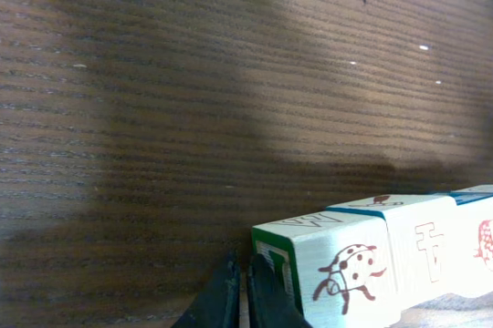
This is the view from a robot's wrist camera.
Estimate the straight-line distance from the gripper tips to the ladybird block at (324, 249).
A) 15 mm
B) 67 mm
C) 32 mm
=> C) 32 mm
